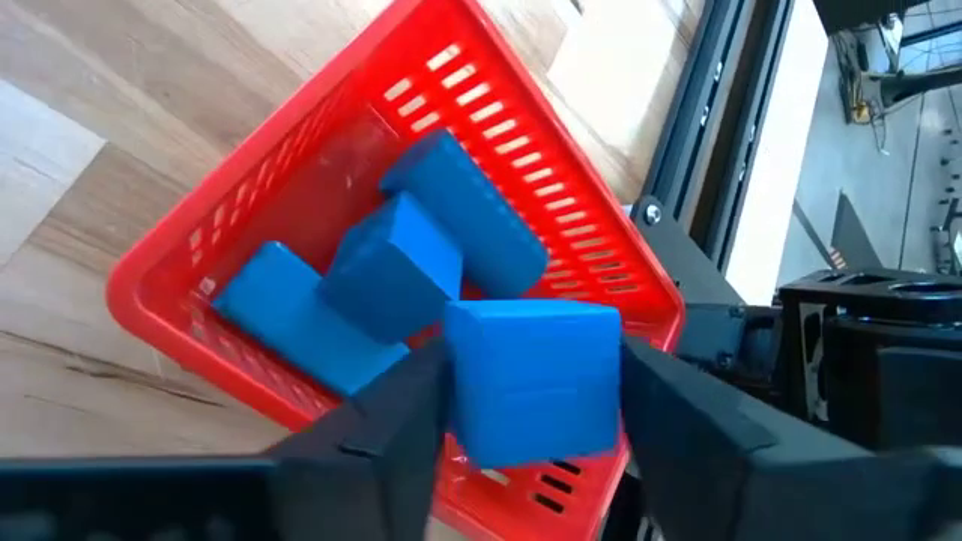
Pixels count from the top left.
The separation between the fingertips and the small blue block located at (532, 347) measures 2.0 cm.
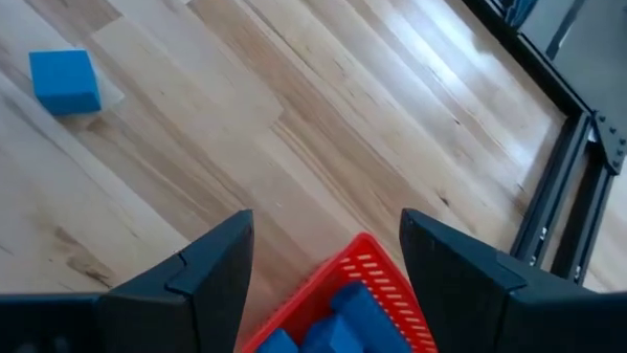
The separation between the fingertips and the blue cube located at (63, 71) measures 19.5 cm.
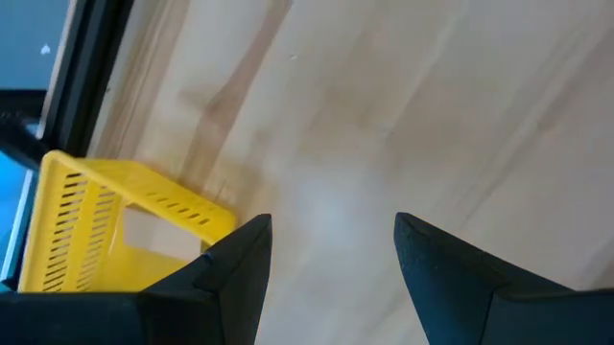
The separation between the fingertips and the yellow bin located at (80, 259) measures 22.1 cm.
